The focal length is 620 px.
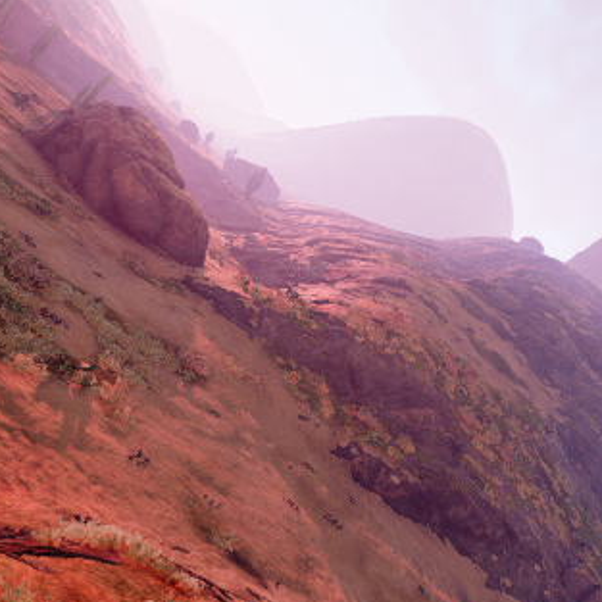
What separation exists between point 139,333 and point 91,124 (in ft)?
54.4

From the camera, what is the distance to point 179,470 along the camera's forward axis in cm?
1506

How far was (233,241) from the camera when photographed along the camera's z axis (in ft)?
188

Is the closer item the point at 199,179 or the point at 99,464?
the point at 99,464

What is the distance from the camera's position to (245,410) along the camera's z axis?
868 inches

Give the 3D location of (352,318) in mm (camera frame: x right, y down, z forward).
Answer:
(2877, 979, 34036)

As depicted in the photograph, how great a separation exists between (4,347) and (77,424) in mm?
2441

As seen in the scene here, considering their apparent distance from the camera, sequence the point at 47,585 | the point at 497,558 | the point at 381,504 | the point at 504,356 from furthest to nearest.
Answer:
1. the point at 504,356
2. the point at 497,558
3. the point at 381,504
4. the point at 47,585

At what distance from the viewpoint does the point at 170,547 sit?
11.5 m

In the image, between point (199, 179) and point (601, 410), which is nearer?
point (601, 410)

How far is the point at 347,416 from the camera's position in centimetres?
2751

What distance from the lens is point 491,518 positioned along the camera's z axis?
2852 cm

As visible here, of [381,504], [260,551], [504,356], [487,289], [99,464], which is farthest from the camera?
[487,289]

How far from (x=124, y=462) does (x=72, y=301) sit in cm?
712

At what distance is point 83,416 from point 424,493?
18.0m

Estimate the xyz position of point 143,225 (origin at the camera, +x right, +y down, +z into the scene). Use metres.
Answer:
(-7.86, -3.72, 30.71)

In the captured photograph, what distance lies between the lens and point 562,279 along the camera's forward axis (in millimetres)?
73989

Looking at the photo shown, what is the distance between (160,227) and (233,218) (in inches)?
1383

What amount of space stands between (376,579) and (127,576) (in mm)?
13969

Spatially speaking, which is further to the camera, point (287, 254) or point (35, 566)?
point (287, 254)

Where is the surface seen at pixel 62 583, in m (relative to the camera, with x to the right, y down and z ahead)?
(-2.24, 2.66, 5.74)

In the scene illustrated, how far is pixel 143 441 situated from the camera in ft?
48.8

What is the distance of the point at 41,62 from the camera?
218 ft
